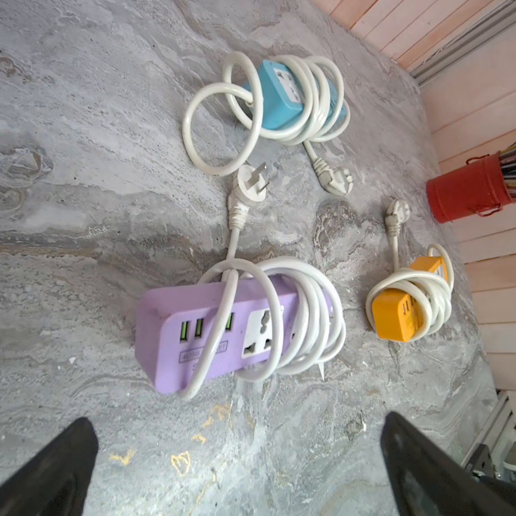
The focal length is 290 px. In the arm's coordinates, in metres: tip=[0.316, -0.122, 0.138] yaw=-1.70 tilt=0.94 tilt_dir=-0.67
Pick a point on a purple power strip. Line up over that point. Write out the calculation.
Purple power strip: pixel (172, 344)
Where the gripper would land: (130, 393)
Gap right in the picture ≈ 0.004 m
Gap up in the picture ≈ 0.027 m
Picture right, in the arm's axes = (cos(yaw), sin(yaw)) = (cos(-1.70), sin(-1.70)) = (-0.129, -0.992)
Picture up, in the arm's axes = (-sin(yaw), cos(yaw)) = (0.992, -0.129)
Move = gap right * picture right + gap up * picture up = 0.004 * (-0.129, -0.992) + 0.027 * (0.992, -0.129) = (0.026, -0.007) m
Target = tip + move = (0.316, -0.122) + (0.026, -0.007) = (0.342, -0.129) m
Length of the move = sqrt(0.026^2 + (-0.007)^2) = 0.027 m
Lined up before moving (within 0.02 m)? 0.027 >= 0.02, so no
